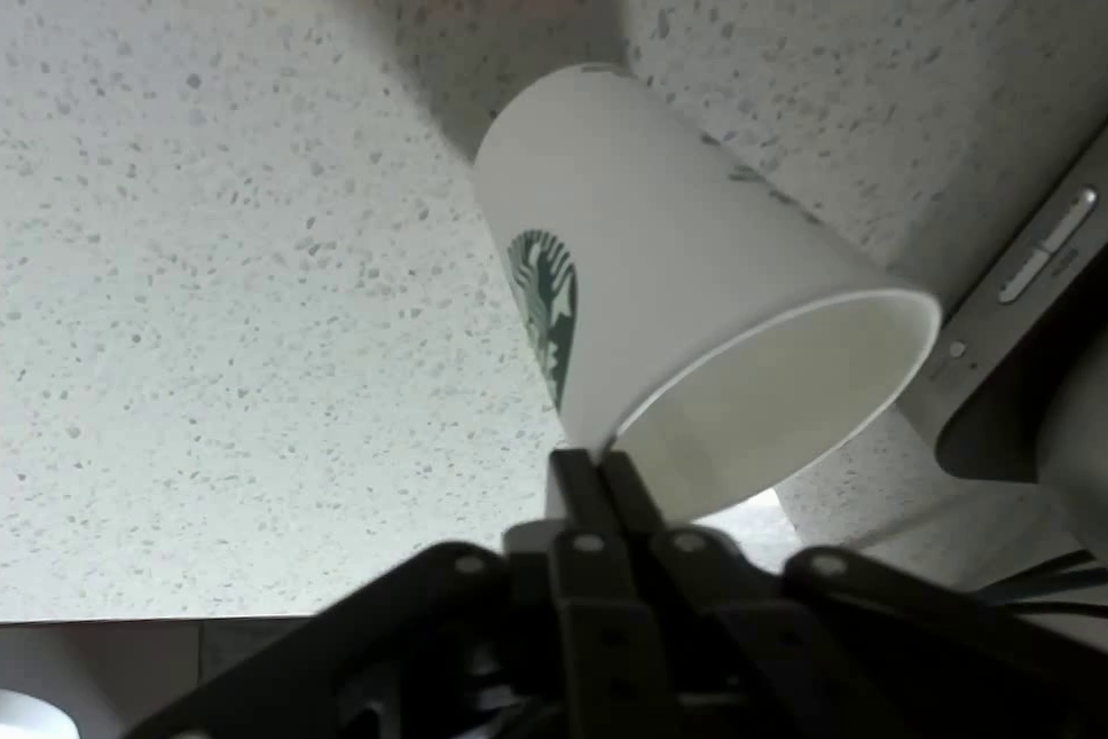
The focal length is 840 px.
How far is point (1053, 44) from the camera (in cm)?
23.6
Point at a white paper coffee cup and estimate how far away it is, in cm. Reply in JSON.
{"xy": [680, 233], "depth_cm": 15.8}
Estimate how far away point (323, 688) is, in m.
0.093
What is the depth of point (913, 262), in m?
0.285
